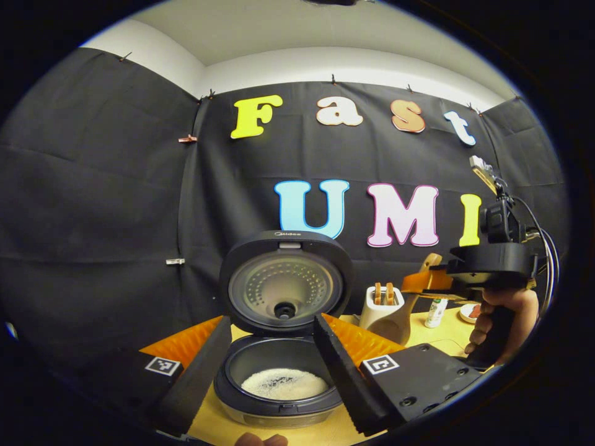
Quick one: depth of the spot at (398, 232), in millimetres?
Estimated at 801 millimetres.
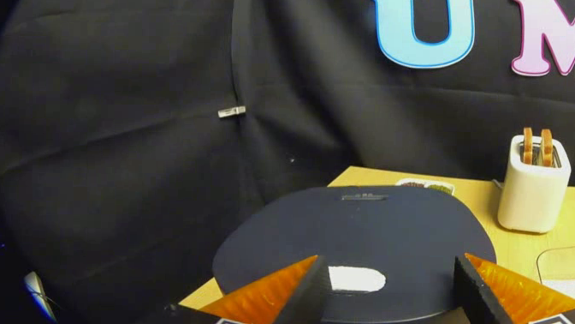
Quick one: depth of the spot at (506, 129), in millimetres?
Estimated at 557 millimetres.
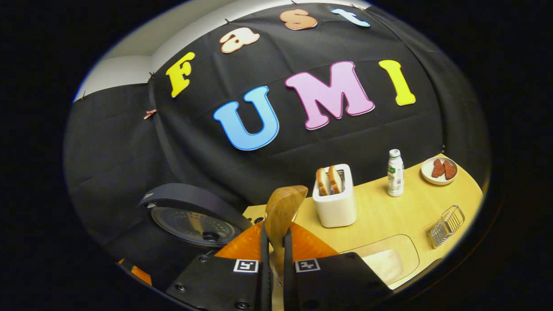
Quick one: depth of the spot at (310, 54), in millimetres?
Estimated at 531 millimetres.
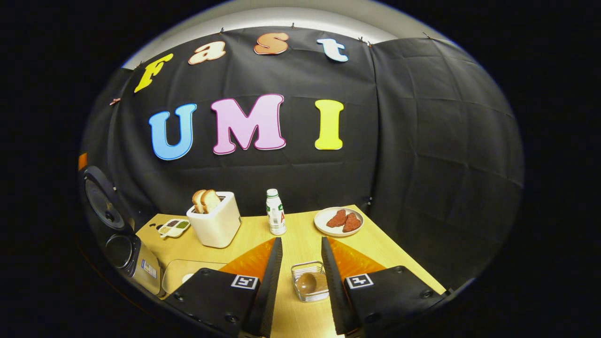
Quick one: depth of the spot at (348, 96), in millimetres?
Estimated at 777 millimetres.
